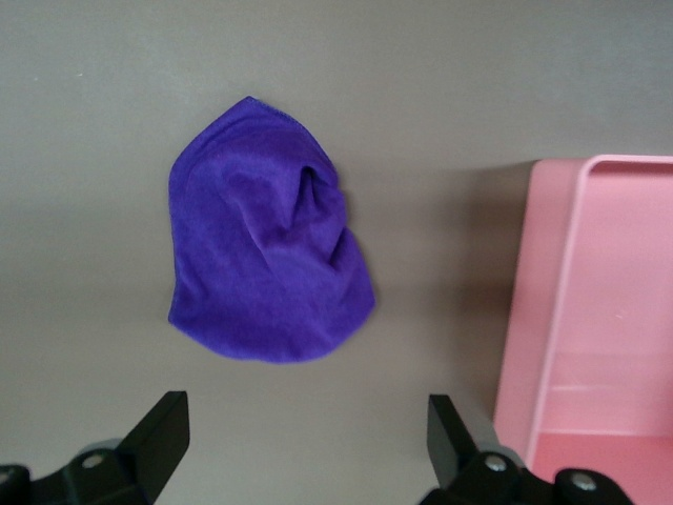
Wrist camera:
point <194, 276> depth - 16.3 inches
less depth (point <97, 455> vs point <22, 378>) - Point <97, 455>
more remote of point <598, 477> and point <440, 376> - Point <440, 376>
point <343, 200> depth estimate - 14.8 inches
camera-to-point <36, 359> distance - 17.6 inches
line length point <22, 378> to point <194, 276> - 9.6 inches
